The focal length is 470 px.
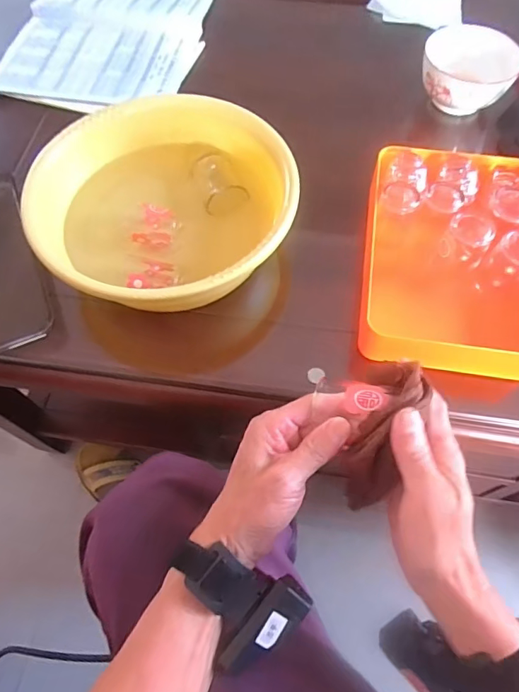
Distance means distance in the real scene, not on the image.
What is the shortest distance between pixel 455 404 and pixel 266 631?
0.394 meters

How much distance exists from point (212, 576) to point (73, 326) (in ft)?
1.217

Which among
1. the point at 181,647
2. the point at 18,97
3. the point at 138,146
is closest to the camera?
the point at 181,647

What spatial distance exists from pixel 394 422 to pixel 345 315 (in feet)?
1.175

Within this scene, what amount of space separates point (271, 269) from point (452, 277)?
0.757 feet

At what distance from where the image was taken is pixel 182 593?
32.2 cm

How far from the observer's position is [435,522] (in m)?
0.292

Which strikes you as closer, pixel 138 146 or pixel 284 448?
pixel 284 448

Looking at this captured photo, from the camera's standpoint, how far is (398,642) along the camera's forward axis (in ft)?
1.123

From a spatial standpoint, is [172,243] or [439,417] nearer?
[439,417]

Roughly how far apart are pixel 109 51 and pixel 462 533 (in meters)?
0.822

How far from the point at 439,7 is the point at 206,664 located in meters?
0.989

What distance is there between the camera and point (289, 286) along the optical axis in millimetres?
656

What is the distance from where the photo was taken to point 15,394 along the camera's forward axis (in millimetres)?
832

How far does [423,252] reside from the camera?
1.865 feet

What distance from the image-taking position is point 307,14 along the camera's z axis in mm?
793

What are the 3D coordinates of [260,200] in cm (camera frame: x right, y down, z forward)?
(0.1, -17.7, 57.5)

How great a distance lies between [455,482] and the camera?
304mm

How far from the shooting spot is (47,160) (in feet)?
1.705

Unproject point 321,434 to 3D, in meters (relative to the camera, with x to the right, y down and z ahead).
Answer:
(0.044, 0.064, 0.339)

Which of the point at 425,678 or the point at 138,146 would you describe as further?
the point at 138,146

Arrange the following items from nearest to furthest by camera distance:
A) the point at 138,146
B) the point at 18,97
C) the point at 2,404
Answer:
the point at 138,146, the point at 18,97, the point at 2,404

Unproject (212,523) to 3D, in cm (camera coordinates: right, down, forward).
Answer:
(-3.4, 12.7, 33.8)
